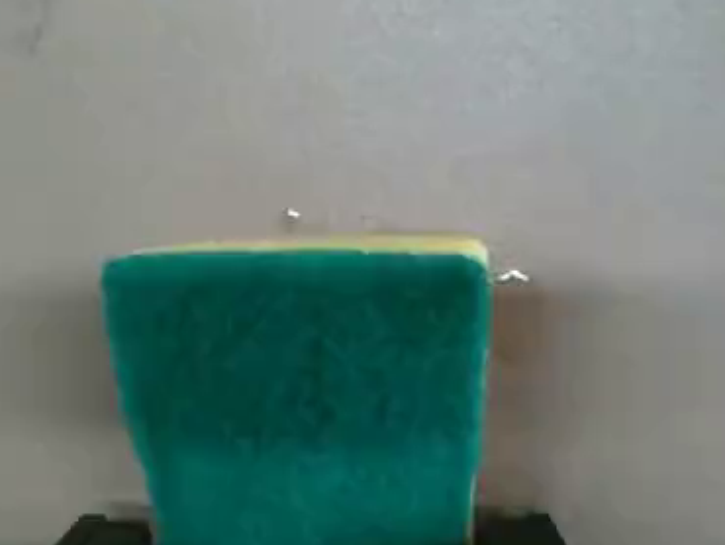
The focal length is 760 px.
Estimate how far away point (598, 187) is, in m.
0.15
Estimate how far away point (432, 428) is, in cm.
13.4
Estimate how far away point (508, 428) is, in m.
0.16
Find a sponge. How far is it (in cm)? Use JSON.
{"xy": [302, 375], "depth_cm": 13.2}
